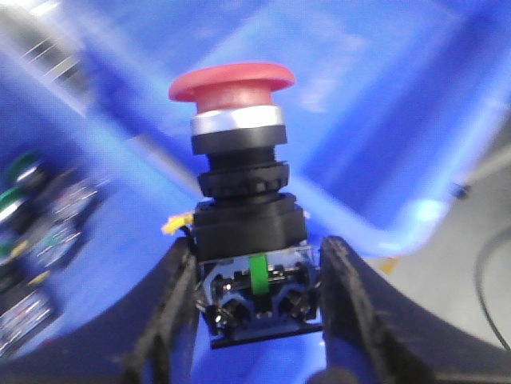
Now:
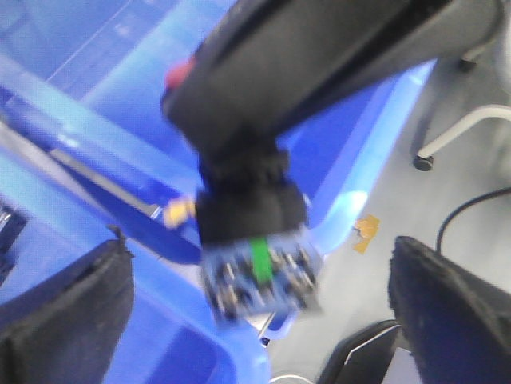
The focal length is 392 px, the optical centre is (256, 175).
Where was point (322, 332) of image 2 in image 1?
hidden
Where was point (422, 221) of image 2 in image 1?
[453, 250]
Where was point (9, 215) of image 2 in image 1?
[93, 194]
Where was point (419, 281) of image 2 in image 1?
on the gripper
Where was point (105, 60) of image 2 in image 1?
[186, 62]
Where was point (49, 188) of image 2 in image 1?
[155, 170]
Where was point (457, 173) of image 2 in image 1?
[493, 205]
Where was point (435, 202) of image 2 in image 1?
[468, 232]
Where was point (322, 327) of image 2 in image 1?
hidden
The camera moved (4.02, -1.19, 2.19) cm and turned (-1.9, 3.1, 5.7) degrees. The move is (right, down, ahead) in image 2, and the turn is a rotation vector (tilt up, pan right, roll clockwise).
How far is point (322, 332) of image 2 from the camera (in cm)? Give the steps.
Match in image 1: hidden, so can't triangulate
Depth ~ 113.8 cm
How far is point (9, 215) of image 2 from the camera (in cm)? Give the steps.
Match in image 1: (93, 194)
Lens distortion: small
With the camera's turn undone = (93, 194) rotated by (1.9, -3.1, -5.7) degrees = (70, 199)
Disparity in x = 70 - 9 = 61 px
Pixels from centre = 70 - 256 = -186 px
Depth = (focal length * move right - pixels from centre * move ahead) / disparity = (392 * 4.02 - (-186) * 2.19) / 61 = (1575.84 - (-407.34)) / 61 = 1983.18 / 61 = 32.5 cm
